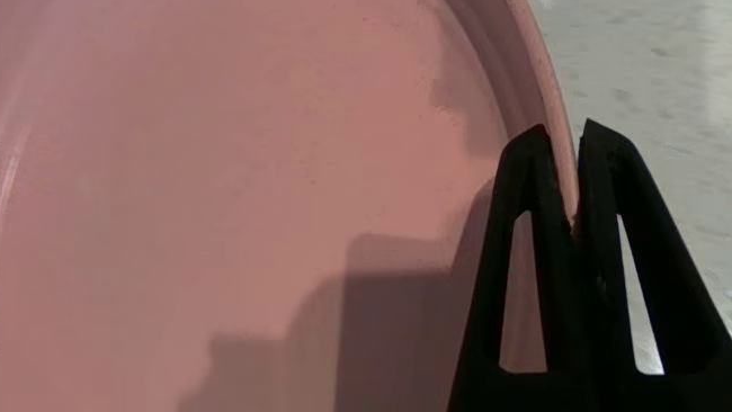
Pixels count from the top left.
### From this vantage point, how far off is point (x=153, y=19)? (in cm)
I'd say 20.9 cm.

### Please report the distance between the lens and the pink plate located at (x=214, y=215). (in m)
Estimated at 0.197 m.

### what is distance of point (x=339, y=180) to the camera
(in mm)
That's 180 mm.

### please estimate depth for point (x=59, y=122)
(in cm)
Roughly 22.1 cm from the viewpoint.

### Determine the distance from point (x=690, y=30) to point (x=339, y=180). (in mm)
Around 122 mm, point to point.

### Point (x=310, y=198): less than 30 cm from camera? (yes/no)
Yes.

